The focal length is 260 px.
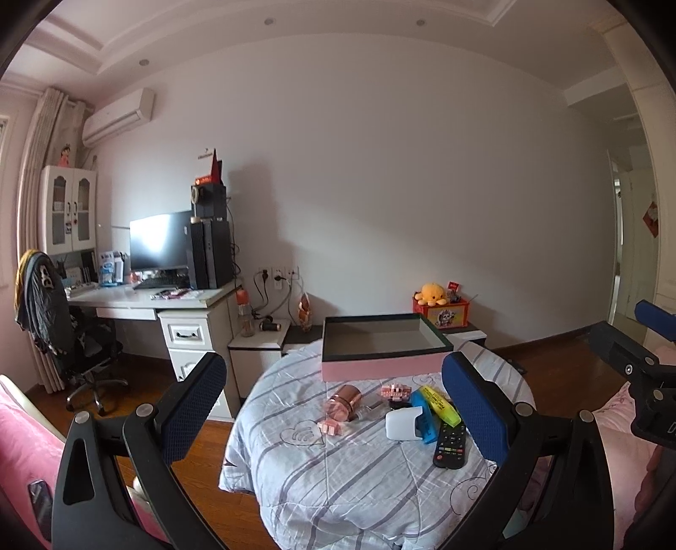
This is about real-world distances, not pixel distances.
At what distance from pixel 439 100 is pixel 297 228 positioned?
1383 millimetres

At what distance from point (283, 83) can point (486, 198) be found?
1.624 meters

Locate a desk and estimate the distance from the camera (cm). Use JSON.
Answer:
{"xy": [169, 298], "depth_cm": 111.3}

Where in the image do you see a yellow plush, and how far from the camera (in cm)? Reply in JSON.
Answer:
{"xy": [431, 295], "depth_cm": 145.0}

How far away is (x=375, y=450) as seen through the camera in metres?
0.303

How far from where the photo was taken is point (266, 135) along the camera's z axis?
147.0cm

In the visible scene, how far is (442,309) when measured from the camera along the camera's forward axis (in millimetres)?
1441

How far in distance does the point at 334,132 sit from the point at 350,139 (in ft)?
0.365

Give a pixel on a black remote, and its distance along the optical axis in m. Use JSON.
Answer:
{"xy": [451, 442], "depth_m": 0.284}

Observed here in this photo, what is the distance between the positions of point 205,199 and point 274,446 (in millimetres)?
1307

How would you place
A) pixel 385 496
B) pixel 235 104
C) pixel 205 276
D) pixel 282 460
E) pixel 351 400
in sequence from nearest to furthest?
pixel 385 496, pixel 282 460, pixel 351 400, pixel 205 276, pixel 235 104

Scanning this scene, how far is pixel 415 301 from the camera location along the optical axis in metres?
1.535

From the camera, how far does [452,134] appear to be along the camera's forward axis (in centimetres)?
147.2

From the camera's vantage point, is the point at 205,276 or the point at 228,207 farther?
the point at 228,207

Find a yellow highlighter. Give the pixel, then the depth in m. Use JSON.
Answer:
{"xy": [441, 404], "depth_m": 0.350}

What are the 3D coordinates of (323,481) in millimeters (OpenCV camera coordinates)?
(-11, 255, 254)

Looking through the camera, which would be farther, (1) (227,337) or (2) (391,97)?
(2) (391,97)

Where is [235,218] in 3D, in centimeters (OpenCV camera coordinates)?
(-61.2, -38.4, 155.4)

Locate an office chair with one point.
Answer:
(99, 355)

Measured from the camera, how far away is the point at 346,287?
1635 mm

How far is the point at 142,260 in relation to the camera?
1439 mm

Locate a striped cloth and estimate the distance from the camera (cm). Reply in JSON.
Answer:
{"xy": [338, 478], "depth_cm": 25.7}

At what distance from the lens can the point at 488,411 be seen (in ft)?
0.219
